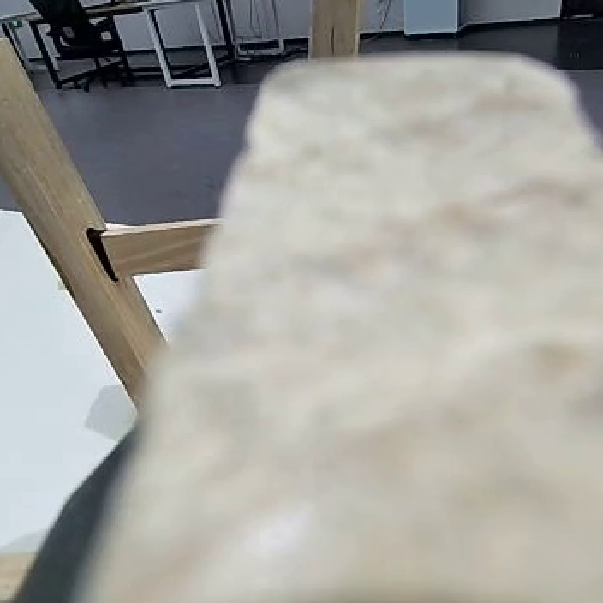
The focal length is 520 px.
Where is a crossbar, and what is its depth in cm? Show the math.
Location: (160, 245)
Endpoints: (156, 224), (160, 273)
Span in the image = sqrt((160 - 156)^2 + (273 - 224)^2) = 49 px
True span ≈ 2.2 cm
Distance from the camera = focal length * true span / span in the image = 520 * 2.2 / 49 = 23.3 cm
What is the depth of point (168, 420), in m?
0.069
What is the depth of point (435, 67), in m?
0.098
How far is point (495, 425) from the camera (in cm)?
5.7
